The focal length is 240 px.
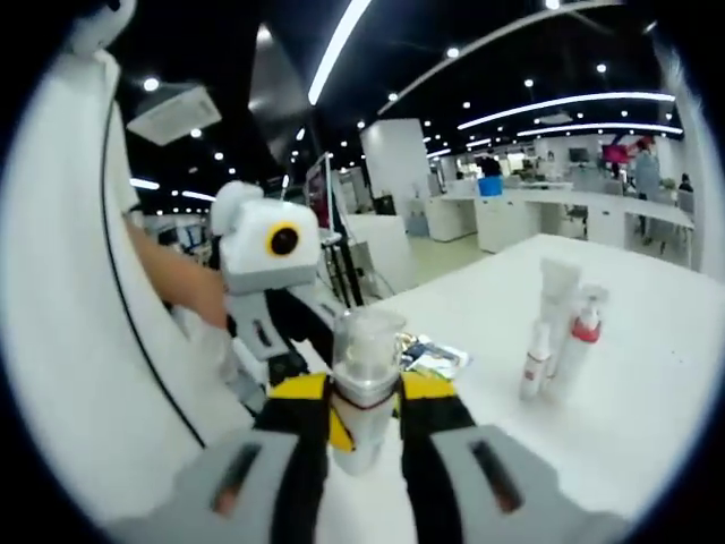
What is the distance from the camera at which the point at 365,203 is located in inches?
198.54

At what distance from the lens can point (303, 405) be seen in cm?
7.9

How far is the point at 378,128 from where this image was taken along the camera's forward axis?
150.90 inches

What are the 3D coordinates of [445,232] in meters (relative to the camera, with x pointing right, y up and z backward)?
(1.277, 0.573, -3.547)

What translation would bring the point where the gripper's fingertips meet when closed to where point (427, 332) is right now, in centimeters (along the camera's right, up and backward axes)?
(11.9, -7.5, -33.7)

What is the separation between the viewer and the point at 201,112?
5.538ft

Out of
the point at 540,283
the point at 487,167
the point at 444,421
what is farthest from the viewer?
the point at 487,167

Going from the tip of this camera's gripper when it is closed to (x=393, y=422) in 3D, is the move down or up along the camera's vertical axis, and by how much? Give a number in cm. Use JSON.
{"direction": "down", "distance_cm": 15.3}

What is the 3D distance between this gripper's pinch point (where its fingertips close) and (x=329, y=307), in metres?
0.066

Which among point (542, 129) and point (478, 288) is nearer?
point (478, 288)

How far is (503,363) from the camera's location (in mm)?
321

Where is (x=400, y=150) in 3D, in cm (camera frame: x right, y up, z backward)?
(66.8, 220.5, -396.7)

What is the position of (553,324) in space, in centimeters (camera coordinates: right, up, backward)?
(22.1, -6.5, -20.7)

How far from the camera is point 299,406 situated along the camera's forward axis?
0.078 m

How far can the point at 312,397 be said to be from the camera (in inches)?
3.34

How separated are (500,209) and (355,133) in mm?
3733

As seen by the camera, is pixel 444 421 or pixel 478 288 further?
pixel 478 288

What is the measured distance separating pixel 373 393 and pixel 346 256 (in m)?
0.818

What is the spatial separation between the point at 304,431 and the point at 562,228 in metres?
3.532

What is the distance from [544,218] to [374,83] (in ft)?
9.859

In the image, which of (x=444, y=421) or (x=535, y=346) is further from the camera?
(x=535, y=346)

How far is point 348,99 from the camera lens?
311.1 cm

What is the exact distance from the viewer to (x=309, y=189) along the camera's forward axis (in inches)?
33.80

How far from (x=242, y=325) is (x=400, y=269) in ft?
7.005

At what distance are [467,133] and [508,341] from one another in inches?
231.88

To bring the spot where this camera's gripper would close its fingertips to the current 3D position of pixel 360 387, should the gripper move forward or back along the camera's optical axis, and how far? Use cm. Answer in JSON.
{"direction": "back", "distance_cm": 3.7}

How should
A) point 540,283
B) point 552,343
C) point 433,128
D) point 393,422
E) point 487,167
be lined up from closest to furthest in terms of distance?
point 552,343, point 393,422, point 540,283, point 487,167, point 433,128
